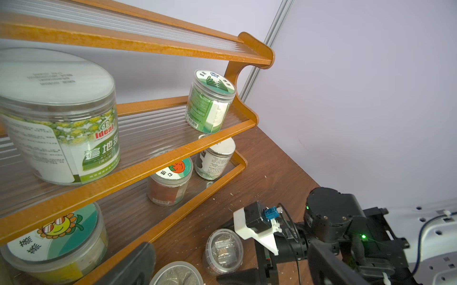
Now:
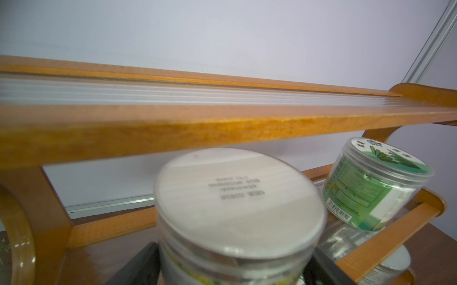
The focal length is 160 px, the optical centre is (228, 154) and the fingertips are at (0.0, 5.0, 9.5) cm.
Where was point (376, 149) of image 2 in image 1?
[210, 78]
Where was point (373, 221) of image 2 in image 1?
[209, 126]
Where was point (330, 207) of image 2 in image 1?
[187, 120]
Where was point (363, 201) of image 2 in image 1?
[201, 113]
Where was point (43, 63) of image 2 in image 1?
out of view
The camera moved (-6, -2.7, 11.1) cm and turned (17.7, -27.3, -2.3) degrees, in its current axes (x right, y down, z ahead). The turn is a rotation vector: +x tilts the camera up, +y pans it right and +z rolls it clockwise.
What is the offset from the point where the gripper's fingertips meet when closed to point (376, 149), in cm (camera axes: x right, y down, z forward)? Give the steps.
Match in image 1: (210, 78)
Lens distortion: small
Without the rotation = (210, 78) rotated by (-17.7, 27.3, 2.3) degrees = (290, 131)
Parallax in x = 290 − 376 = -86 px
Pixels from centre = 290 − 228 = 62 px
Depth = (focal length × move right − pixels from centre × move ahead) / parallax = (160 × (-6) − 62 × 11.1) / (-86) = (-960 − 688.2) / (-86) = -1648.2 / (-86) = 19.2 cm
Right of the camera ≈ 17.6 cm
Down from the camera ≈ -0.6 cm
From the fingertips = (right, down, depth) − fingertips = (17.6, -0.6, 19.2) − (0.0, 5.0, 9.5) = (17.6, -5.6, 9.7) cm
Would closing now pinch that exact spot? no
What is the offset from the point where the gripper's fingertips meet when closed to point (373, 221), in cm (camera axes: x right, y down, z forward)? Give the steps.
Match in image 1: (209, 126)
Lens distortion: small
Without the rotation = (209, 126) rotated by (-17.7, 27.3, 2.3) degrees = (289, 177)
Parallax in x = 289 − 373 = -84 px
Pixels from centre = 289 − 228 = 61 px
Depth = (focal length × move right − pixels from centre × move ahead) / parallax = (160 × (-6) − 61 × 11.1) / (-84) = (-960 − 677.1) / (-84) = -1637.1 / (-84) = 19.5 cm
Right of the camera ≈ 17.6 cm
Down from the camera ≈ 7.6 cm
From the fingertips = (right, down, depth) − fingertips = (17.6, 7.6, 19.5) − (0.0, 5.0, 9.5) = (17.6, 2.6, 10.0) cm
Would closing now pinch that exact spot? no
